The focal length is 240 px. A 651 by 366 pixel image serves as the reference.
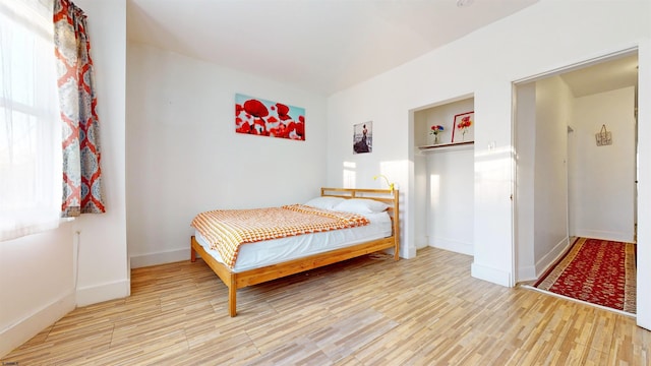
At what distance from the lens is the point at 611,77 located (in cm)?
372

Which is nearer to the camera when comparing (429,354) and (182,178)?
(429,354)

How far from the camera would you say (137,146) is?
3.02 metres

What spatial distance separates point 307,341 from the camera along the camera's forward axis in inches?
64.5

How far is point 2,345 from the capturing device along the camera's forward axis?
4.69ft

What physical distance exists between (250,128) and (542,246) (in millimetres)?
4283

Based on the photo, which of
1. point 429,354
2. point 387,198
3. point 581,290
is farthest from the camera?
point 387,198

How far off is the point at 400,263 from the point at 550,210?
2180mm

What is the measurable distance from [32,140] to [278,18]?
220 centimetres

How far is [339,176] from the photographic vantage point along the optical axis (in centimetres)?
450

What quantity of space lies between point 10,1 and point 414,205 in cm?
402

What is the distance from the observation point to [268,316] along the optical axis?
6.37 ft

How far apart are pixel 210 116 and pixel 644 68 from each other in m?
4.36

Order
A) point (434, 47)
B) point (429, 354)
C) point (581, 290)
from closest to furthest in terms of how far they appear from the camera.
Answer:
1. point (429, 354)
2. point (581, 290)
3. point (434, 47)

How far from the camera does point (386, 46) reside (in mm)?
2994

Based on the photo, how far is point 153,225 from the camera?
122 inches

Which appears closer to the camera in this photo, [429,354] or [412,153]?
[429,354]

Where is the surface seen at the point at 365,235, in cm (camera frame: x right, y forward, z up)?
(50, 297, -65)

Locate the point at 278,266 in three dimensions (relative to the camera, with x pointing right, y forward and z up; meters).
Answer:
(-0.43, 2.20, -0.77)

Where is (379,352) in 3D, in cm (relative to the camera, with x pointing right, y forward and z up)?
(35, 153, -107)

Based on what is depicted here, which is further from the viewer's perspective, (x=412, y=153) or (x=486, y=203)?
(x=412, y=153)

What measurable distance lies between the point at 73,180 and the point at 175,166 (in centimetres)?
143

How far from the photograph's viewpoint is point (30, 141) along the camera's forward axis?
4.99 ft
